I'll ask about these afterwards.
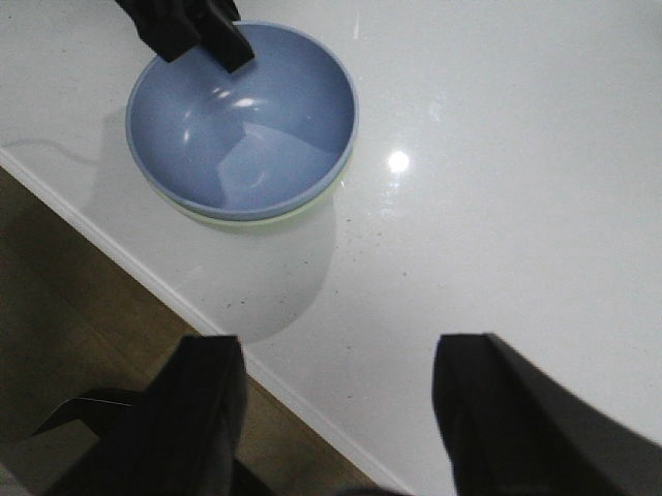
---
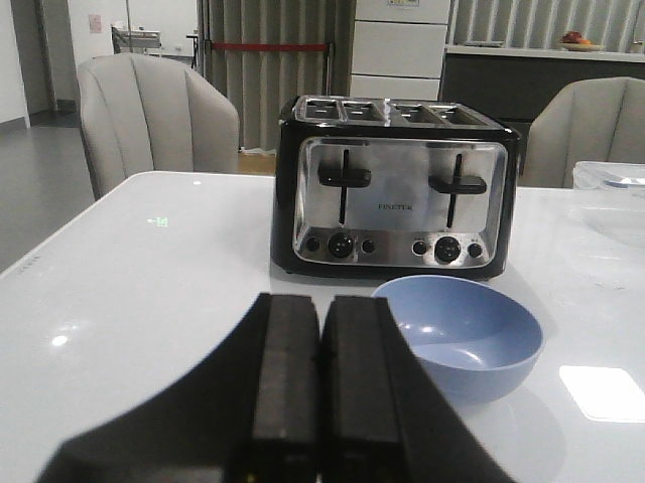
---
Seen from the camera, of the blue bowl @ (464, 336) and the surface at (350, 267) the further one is the surface at (350, 267).
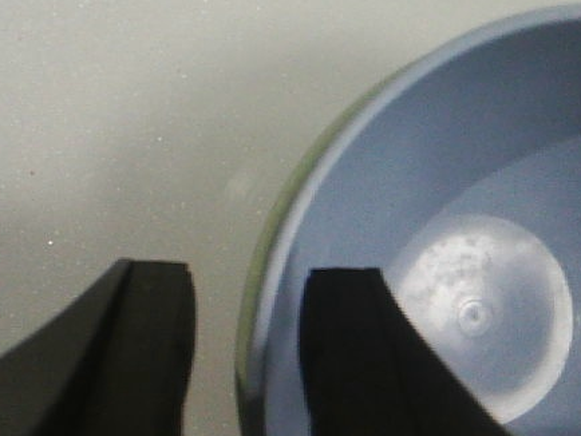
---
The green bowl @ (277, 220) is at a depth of 11.9 cm.
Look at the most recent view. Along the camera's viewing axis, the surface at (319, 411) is 8.4 cm out.
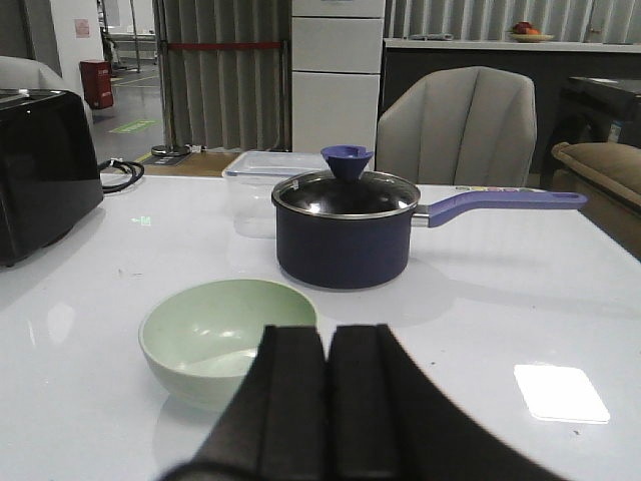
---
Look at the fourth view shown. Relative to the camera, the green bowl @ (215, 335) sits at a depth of 45.4 cm.
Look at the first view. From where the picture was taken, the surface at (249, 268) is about 33.3 cm away.
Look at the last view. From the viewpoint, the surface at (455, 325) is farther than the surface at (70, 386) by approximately 9.6 cm.
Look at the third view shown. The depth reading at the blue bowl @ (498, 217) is 17.1 cm.
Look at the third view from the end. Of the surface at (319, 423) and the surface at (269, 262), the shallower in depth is the surface at (319, 423).
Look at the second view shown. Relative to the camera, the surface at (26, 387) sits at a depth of 37.1 cm.
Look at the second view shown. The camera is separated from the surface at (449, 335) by 44.4 cm.
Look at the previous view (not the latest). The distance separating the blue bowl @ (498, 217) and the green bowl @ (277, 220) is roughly 7.6 cm.
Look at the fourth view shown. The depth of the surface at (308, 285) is 55.6 cm.
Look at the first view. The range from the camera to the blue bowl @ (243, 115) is 35.9 cm.
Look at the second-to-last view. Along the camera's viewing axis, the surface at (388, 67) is 19.2 cm out.
